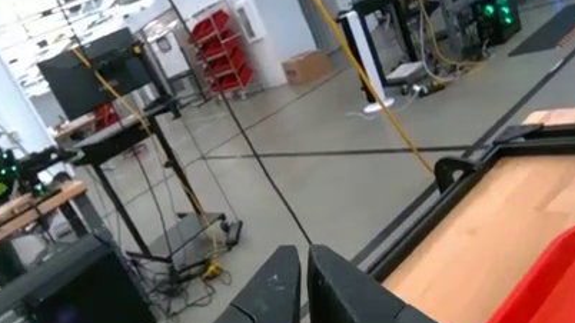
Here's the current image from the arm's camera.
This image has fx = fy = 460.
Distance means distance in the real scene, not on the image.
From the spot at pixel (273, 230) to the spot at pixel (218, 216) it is 0.52m.
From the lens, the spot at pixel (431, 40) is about 5.03m away.
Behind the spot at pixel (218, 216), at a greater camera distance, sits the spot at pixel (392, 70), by 1.76m.
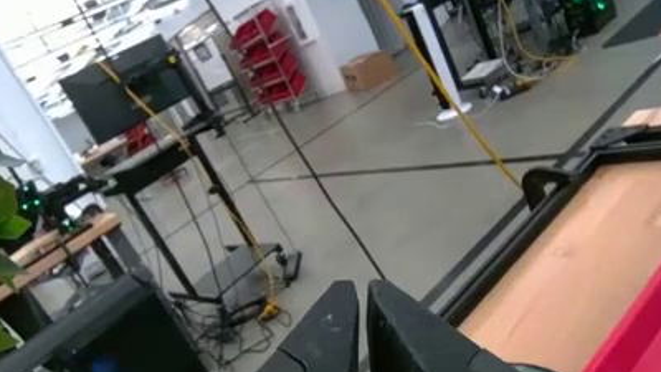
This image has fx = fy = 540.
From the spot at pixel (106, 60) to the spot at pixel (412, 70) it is 4.39m.
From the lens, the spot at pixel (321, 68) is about 6.51m away.
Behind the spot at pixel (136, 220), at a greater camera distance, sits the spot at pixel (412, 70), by 3.11m.
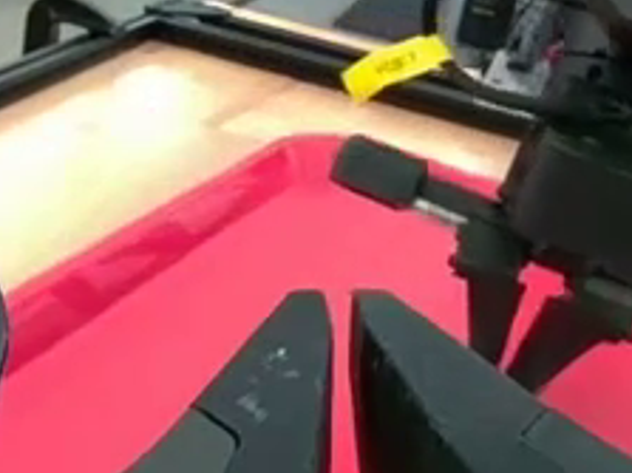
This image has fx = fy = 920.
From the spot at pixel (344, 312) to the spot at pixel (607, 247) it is 0.15m.
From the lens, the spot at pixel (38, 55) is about 0.65m away.
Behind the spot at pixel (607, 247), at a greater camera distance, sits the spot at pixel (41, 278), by 0.05m.
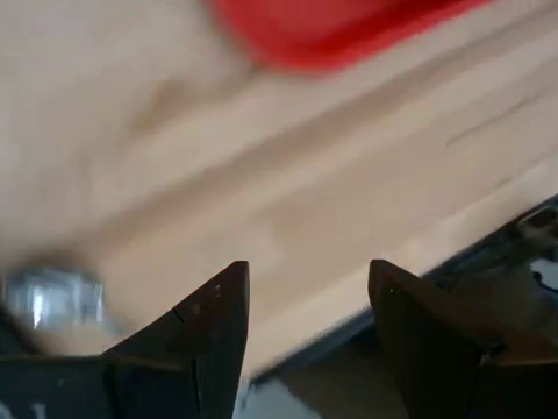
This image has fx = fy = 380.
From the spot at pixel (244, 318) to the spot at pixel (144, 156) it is 0.17m.
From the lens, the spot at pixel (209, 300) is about 0.08m away.
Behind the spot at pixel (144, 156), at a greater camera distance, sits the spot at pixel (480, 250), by 0.14m.
